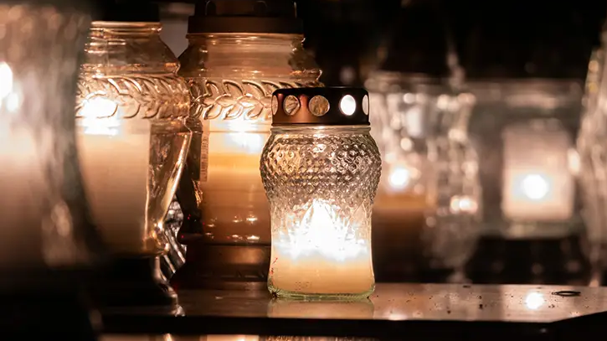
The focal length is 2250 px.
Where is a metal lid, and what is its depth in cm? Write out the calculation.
Pixel: (320, 106)
Endpoints: (272, 106), (367, 105)
Apparent span = sqrt((367 - 272)^2 + (106 - 105)^2) = 95 px
Real span ≈ 5.7 cm
Depth = focal length * real span / apparent span = 2250 * 5.7 / 95 = 135.0 cm
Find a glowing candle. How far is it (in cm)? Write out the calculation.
Pixel: (320, 193)
Endpoints: (320, 89), (321, 295)
Apparent span = sqrt((321 - 320)^2 + (295 - 89)^2) = 206 px
Real span ≈ 12.6 cm
Depth = focal length * real span / apparent span = 2250 * 12.6 / 206 = 137.6 cm
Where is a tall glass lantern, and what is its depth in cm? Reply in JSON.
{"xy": [131, 146], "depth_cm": 136.6}
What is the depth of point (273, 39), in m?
1.445
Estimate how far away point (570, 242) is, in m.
2.282
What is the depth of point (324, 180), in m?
1.368
